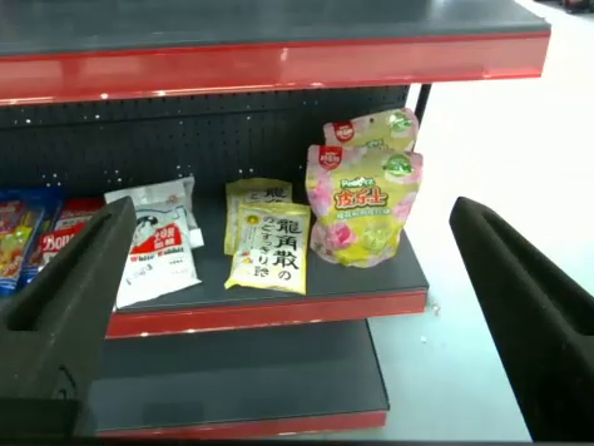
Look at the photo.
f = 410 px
**Planning a pinch grasp on the yellow bag seen at <273, 223>: how wide is it? No need to be exact.**
12 cm

